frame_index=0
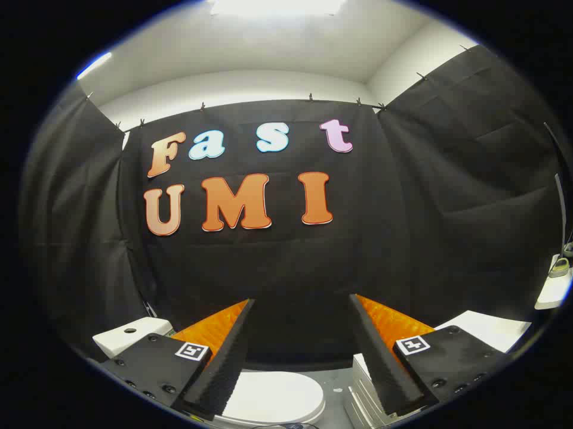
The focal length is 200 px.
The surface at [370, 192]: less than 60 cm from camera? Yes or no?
No
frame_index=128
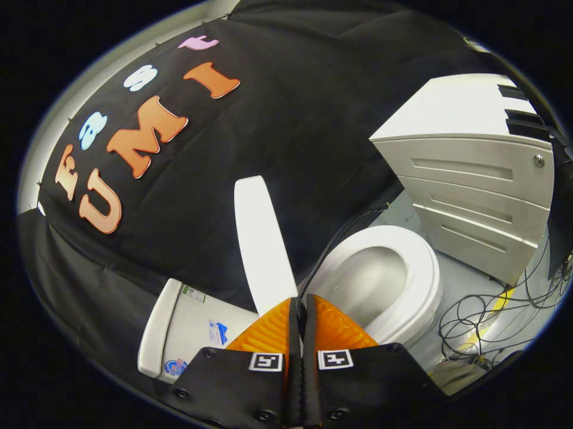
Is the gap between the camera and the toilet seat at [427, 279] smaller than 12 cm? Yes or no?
No
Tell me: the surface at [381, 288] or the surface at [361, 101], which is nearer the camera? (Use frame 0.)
The surface at [381, 288]
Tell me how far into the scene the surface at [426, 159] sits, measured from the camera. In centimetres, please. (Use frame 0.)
About 104.8 cm
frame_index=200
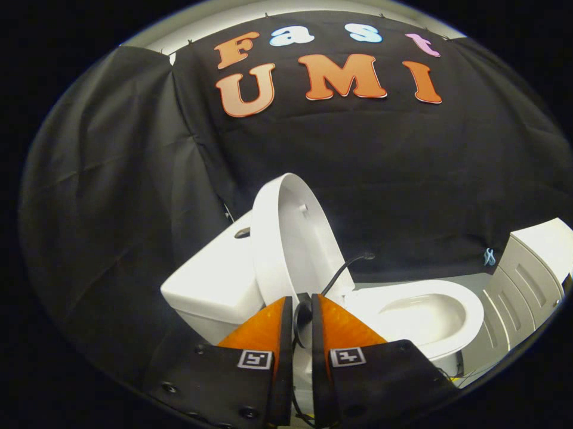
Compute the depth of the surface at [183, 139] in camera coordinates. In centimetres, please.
About 88.3 cm
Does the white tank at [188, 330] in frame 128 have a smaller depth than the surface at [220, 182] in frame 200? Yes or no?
Yes
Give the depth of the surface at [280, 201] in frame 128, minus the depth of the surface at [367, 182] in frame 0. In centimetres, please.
-20.5 cm
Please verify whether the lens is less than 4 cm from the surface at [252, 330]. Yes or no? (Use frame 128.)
No
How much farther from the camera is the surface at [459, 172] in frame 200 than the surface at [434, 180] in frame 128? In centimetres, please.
36.8 cm
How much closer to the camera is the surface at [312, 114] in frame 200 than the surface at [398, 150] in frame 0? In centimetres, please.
45.1 cm
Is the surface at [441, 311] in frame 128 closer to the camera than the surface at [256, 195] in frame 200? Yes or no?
Yes
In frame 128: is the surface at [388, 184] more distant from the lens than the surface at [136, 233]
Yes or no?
Yes
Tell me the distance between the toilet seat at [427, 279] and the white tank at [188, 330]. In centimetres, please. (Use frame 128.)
About 48.7 cm
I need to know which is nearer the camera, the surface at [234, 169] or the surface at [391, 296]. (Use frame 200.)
The surface at [391, 296]
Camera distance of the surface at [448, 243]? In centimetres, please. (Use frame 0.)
About 85.1 cm
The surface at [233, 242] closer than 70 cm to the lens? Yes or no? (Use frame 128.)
No
